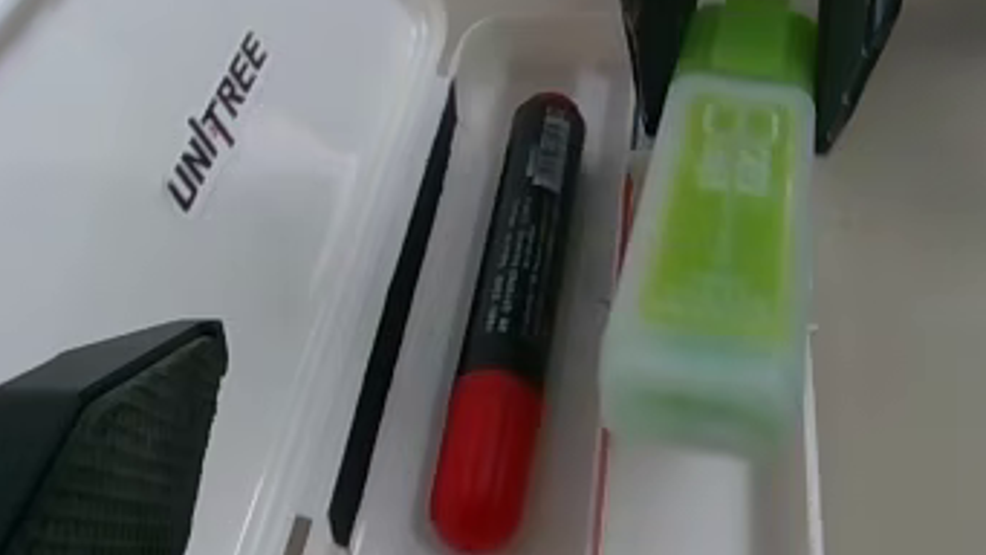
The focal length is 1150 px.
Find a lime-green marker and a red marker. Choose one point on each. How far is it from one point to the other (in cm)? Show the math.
Lime-green marker: at (704, 333), depth: about 16.2 cm
Red marker: at (493, 426), depth: about 21.4 cm
Offset in the image plane: about 3.7 cm
Depth offset = 21.4 - 16.2 = 5.2 cm
Distance = sqrt(offset in the image plane^2 + depth offset^2) = sqrt(3.7^2 + 5.2^2) = 6.4 cm
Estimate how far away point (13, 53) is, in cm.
18.4
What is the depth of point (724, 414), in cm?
15.9
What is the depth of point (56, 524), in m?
0.069
